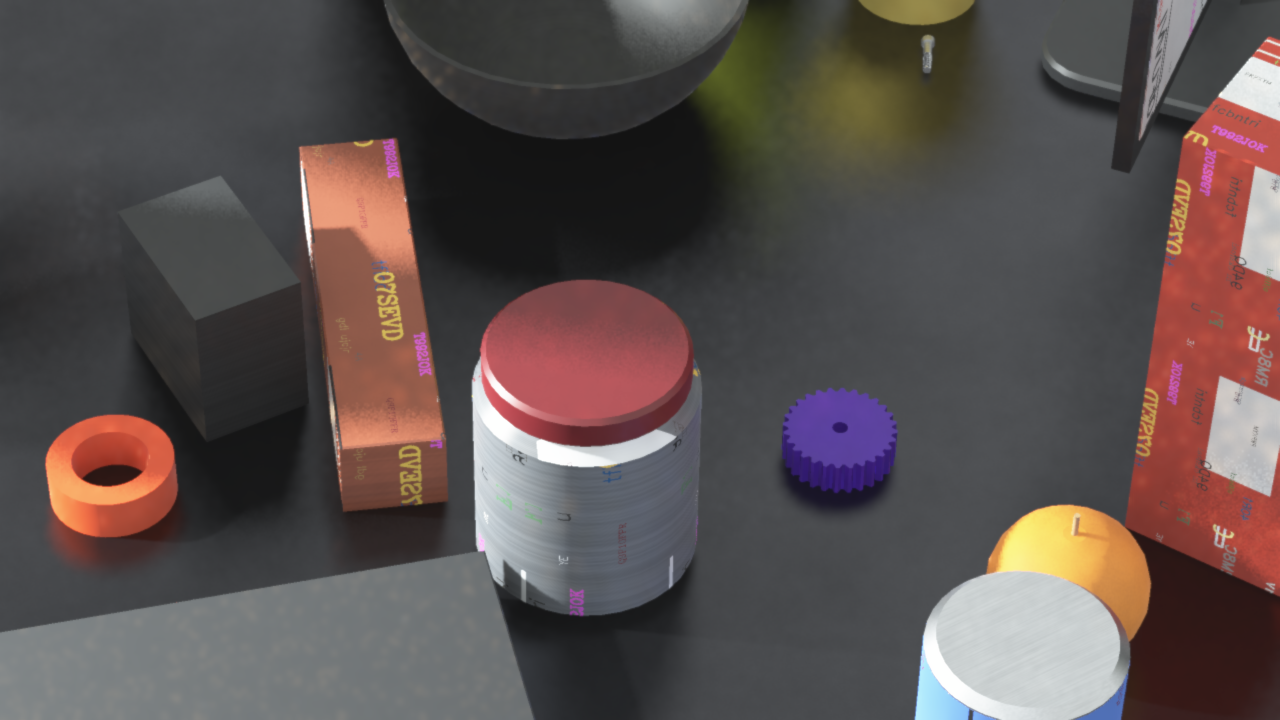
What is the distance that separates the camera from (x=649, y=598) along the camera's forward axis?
1460mm

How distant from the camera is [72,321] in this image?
5.197ft

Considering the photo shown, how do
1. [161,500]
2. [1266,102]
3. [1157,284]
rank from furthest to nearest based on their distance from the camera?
[1157,284]
[161,500]
[1266,102]

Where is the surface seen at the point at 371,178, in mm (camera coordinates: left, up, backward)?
(117, 79, -1598)

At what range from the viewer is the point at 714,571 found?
148.1 cm

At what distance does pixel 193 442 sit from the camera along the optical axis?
60.28 inches

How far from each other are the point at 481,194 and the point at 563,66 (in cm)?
9.4

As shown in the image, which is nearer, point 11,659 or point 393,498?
point 11,659

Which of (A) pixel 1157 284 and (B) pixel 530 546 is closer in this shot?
(B) pixel 530 546

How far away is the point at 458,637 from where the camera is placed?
4.645 feet

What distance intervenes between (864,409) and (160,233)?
0.994 feet

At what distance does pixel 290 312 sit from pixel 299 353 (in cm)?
2.5

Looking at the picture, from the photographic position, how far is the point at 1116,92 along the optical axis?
5.566ft

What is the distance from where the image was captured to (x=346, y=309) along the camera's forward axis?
153.7 cm

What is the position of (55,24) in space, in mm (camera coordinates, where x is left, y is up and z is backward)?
(277, 159, -1734)

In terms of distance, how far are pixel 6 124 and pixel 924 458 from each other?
46.2 centimetres

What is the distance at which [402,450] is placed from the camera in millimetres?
1483

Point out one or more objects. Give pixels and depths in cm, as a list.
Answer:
- bolt (927,52): 172.0 cm
